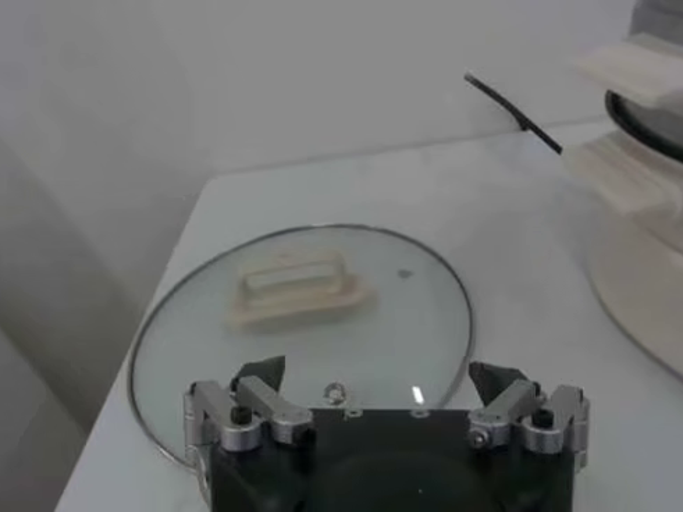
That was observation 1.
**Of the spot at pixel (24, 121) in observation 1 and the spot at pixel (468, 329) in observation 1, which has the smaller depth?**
The spot at pixel (468, 329) in observation 1

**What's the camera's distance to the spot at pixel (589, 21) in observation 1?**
About 55.7cm

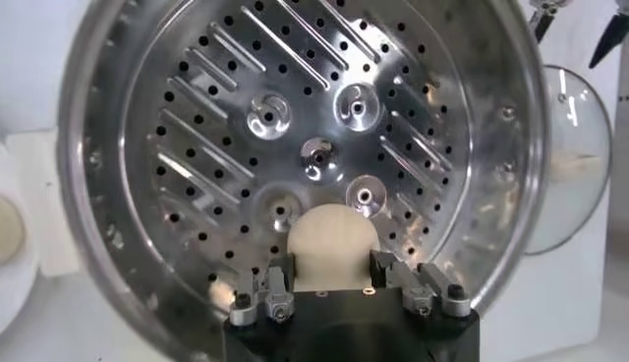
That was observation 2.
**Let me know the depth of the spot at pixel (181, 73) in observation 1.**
About 57.1cm

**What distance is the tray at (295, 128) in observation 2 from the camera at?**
About 25.0cm

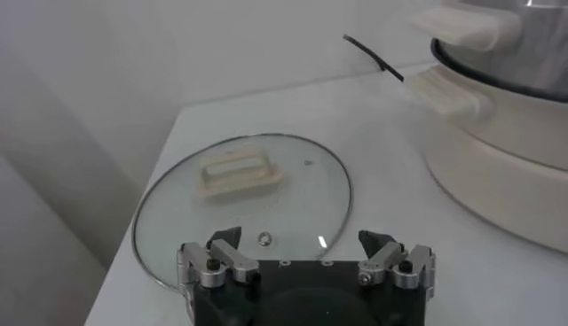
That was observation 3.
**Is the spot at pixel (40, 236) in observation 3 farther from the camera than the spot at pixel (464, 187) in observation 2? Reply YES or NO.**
YES

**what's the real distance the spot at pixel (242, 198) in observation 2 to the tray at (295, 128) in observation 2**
About 6.7cm

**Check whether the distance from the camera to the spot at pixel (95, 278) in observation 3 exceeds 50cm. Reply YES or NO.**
YES

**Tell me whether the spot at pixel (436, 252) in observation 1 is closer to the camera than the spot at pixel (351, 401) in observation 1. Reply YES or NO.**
NO

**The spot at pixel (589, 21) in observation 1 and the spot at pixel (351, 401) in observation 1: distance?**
About 55.0cm

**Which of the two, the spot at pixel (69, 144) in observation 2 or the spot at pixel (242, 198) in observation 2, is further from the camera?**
The spot at pixel (242, 198) in observation 2

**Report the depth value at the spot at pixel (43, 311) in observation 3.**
About 54.6cm

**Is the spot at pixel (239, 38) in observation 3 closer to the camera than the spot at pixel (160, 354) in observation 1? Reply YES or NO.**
NO

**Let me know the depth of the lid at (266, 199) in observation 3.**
About 37.1cm

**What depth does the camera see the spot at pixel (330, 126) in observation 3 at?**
About 49.6cm

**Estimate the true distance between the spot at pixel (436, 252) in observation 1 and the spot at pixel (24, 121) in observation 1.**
About 54.5cm

